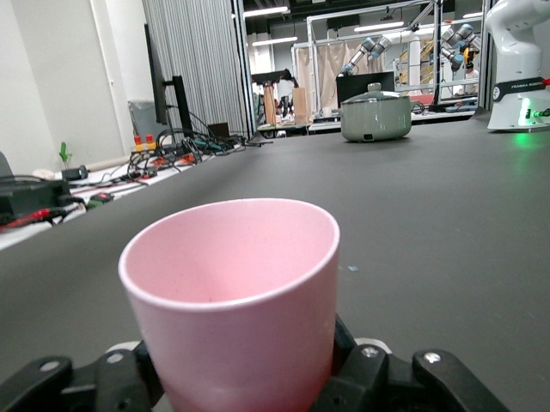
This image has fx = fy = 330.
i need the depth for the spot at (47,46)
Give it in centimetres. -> about 245.6 cm
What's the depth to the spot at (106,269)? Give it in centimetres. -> about 32.5 cm
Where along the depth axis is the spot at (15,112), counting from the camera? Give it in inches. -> about 92.8 in
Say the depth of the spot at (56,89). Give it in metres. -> about 2.540 m
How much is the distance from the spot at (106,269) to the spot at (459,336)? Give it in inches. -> about 12.0 in
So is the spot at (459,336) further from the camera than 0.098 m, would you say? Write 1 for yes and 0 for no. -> 1
